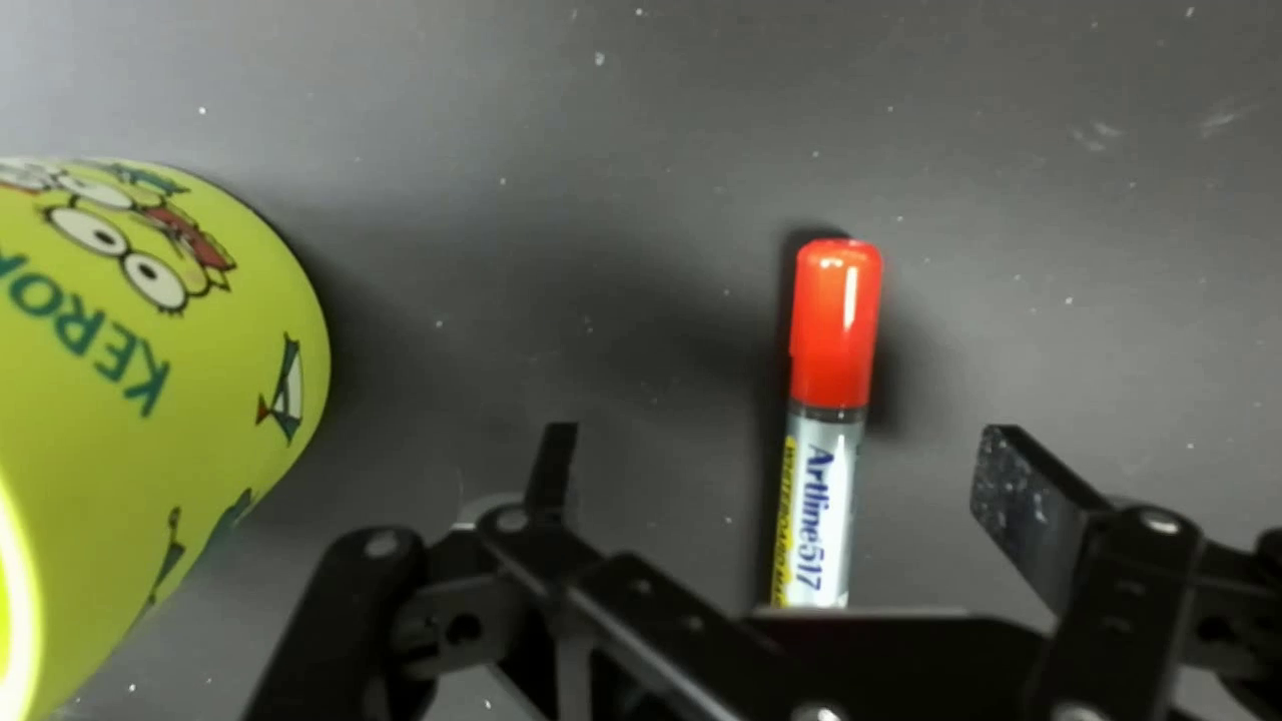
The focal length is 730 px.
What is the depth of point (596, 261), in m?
0.171
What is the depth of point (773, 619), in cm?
9.7
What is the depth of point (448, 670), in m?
0.115
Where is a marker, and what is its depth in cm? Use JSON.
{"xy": [838, 263], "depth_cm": 15.8}
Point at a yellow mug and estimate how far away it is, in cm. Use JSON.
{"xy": [166, 351], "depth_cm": 11.1}
